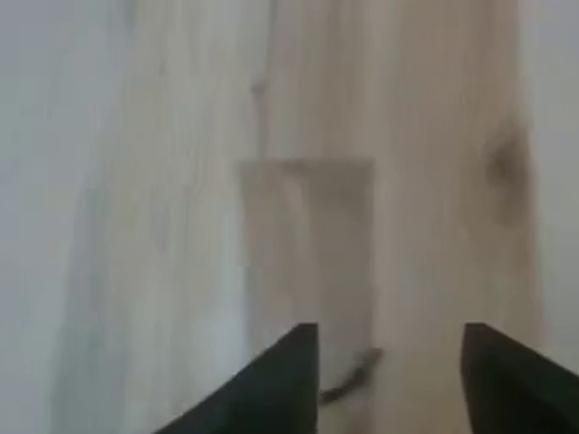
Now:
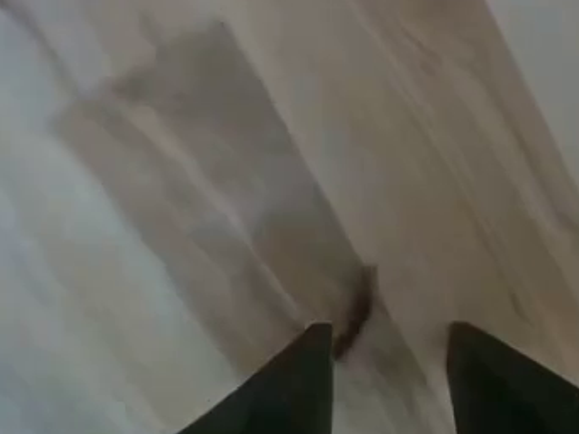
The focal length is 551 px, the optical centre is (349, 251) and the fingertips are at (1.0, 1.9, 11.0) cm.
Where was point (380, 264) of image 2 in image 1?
[387, 355]
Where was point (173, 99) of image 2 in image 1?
[315, 191]
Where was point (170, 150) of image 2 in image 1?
[295, 215]
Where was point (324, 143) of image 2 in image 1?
[393, 261]
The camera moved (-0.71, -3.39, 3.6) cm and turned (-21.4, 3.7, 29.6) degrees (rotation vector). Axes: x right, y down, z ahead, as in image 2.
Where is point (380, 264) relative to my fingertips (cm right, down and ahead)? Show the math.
Same point in image 1: (387, 355)
Lens distortion: small
Corrected for the turn = (387, 355) rotated by (21.4, -3.7, -29.6) degrees = (346, 132)
Parallax in y = 132 − 264 = -132 px
Pixels from centre = 132 − 251 = -119 px
Depth = (focal length × move down − pixels from centre × move ahead) / parallax = (551 × (-3.39) − (-119) × 3.6) / (-132) = (-1867.89 − (-428.4)) / (-132) = -1439.49 / (-132) = 10.9 cm
Right of the camera = (x − centre x) × depth / focal length = (380 − 349) × 10.9 / 551 = 0.6 cm
Down from the camera = (y − centre y) × depth / focal length = (264 − 251) × 10.9 / 551 = 0.3 cm
From the fingertips = (right, down, depth) − fingertips = (0.6, 0.3, 10.9) − (1.0, 1.9, 11.0) = (-0.4, -1.6, -0.1) cm
Between the fingers? maybe
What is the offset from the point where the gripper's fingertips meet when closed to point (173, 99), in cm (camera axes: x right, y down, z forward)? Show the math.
Same point in image 1: (315, 191)
Lens distortion: small
Corrected for the turn = (315, 191) rotated by (21.4, -3.7, -29.6) degrees = (190, 11)
Parallax in y = 11 − 99 = -88 px
Pixels from centre = 11 − 251 = -240 px
Depth = (focal length × move down − pixels from centre × move ahead) / parallax = (551 × (-3.39) − (-240) × 3.6) / (-88) = (-1867.89 − (-864)) / (-88) = -1003.89 / (-88) = 11.4 cm
Right of the camera = (x − centre x) × depth / focal length = (173 − 349) × 11.4 / 551 = -3.6 cm
Down from the camera = (y − centre y) × depth / focal length = (99 − 251) × 11.4 / 551 = -3.1 cm
From the fingertips = (right, down, depth) − fingertips = (-3.6, -3.1, 11.4) − (1.0, 1.9, 11.0) = (-4.6, -5.0, 0.4) cm
Between the fingers? no
